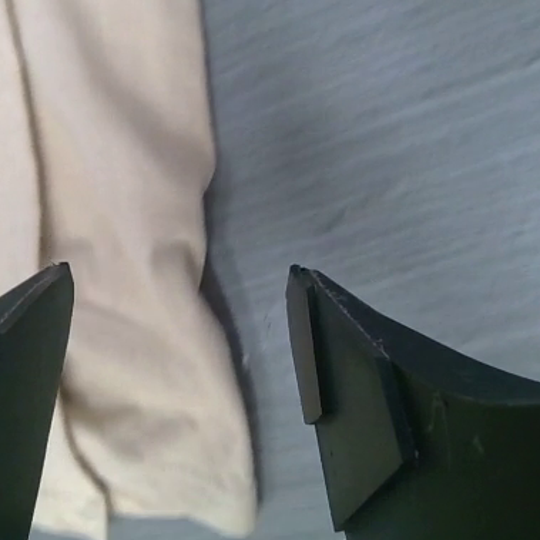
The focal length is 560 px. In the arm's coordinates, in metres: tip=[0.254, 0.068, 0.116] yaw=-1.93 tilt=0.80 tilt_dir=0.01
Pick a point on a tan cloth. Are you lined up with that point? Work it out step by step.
Tan cloth: pixel (9, 13)
Where the gripper would land if lowered vertically: (265, 223)
Offset right in the picture ≈ -0.123 m
Offset up in the picture ≈ 0.095 m
Picture right, in the arm's axes = (cos(yaw), sin(yaw)) = (cos(-1.93), sin(-1.93)) = (-0.352, -0.936)
Picture up, in the arm's axes = (-sin(yaw), cos(yaw)) = (0.936, -0.352)
Move = offset right × picture right + offset up × picture up = -0.123 × (-0.352, -0.936) + 0.095 × (0.936, -0.352) = (0.132, 0.082) m
Target = tip + move = (0.254, 0.068) + (0.132, 0.082) = (0.386, 0.150) m
Distance to move = √(0.132² + 0.082²) = 0.155 m
Lined up (within 0.02 m)? 0.155 ≥ 0.02, so no
